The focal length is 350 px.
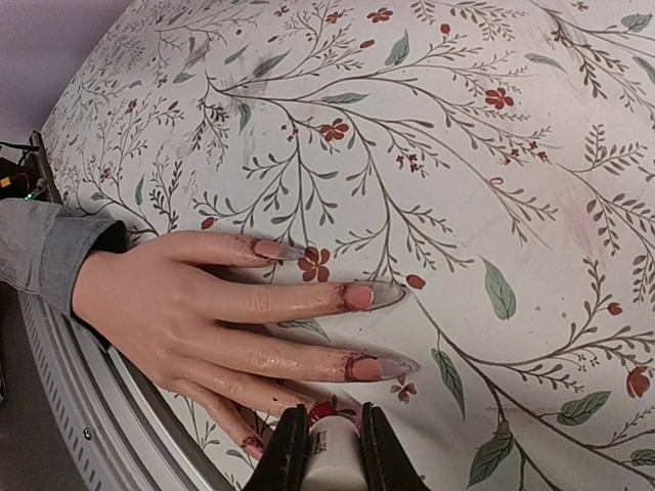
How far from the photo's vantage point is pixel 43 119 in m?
0.482

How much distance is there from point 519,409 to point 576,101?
143 mm

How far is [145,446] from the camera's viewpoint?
0.572 ft

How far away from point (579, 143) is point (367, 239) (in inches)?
4.36

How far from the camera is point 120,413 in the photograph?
0.190 metres

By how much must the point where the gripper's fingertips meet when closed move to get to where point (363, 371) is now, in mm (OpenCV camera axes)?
(12, -3, 35)

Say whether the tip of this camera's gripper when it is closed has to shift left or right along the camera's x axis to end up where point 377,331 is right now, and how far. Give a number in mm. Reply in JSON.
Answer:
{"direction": "right", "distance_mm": 19}

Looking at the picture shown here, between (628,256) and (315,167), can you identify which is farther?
(315,167)

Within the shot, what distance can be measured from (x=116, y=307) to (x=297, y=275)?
105mm

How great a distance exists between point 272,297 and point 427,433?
0.085 m

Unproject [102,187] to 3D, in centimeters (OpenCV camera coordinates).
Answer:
(-20.9, -5.2, 27.3)

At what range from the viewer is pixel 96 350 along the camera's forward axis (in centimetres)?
21.6

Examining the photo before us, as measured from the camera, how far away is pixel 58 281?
7.29 inches

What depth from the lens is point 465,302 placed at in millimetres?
132

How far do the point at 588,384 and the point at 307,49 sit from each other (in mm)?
245

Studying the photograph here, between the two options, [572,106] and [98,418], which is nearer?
[572,106]

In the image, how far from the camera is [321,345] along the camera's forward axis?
0.151 meters

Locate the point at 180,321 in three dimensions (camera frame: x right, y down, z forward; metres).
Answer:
(-0.069, 0.036, 0.150)

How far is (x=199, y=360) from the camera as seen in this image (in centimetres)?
14.9

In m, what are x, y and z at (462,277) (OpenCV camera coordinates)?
(0.054, 0.014, 0.135)

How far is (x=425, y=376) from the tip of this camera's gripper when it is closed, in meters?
0.052

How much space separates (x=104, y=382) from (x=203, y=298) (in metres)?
0.142

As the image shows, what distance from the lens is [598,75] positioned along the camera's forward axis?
0.129m

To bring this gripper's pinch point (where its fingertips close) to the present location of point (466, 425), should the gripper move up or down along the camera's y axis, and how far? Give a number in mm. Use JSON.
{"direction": "down", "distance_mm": 19}

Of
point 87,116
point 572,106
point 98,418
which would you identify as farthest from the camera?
point 87,116

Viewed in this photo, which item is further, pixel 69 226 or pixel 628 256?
pixel 69 226

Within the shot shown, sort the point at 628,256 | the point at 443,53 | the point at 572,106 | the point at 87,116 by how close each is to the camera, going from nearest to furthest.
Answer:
the point at 628,256, the point at 572,106, the point at 443,53, the point at 87,116
